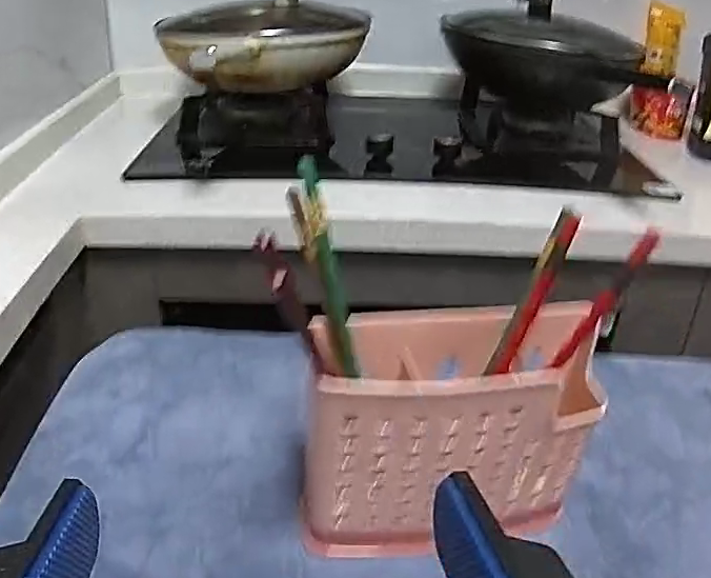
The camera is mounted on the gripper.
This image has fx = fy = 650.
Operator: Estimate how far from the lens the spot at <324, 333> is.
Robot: Approximately 0.376m.
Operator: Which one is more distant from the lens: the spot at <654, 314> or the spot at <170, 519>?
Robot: The spot at <654, 314>.
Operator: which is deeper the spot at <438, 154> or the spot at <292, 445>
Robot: The spot at <438, 154> sits farther back.
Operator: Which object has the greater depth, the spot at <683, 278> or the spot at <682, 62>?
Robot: That would be the spot at <682, 62>.
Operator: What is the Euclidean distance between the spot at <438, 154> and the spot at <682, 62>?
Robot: About 0.756m apart.
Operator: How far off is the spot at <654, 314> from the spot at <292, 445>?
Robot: I get 0.565m.
